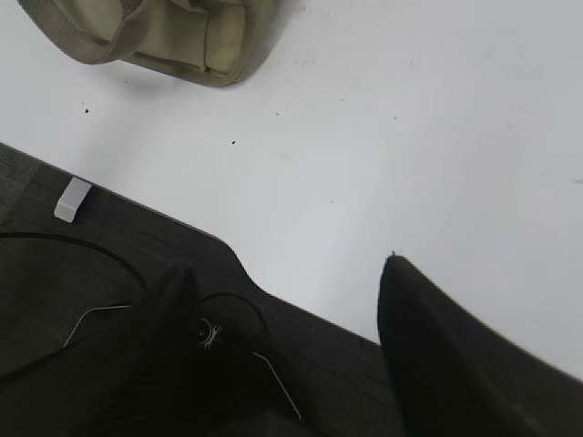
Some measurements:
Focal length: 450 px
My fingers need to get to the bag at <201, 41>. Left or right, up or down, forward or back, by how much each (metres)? Looks like 0.068m left, 0.040m up and 0.302m forward.
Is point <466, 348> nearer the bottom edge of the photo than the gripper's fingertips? Yes.
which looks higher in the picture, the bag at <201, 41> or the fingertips The bag at <201, 41> is higher in the picture.
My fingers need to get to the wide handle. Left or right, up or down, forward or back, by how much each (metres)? Looks like 0.166m left, 0.035m up and 0.302m forward.
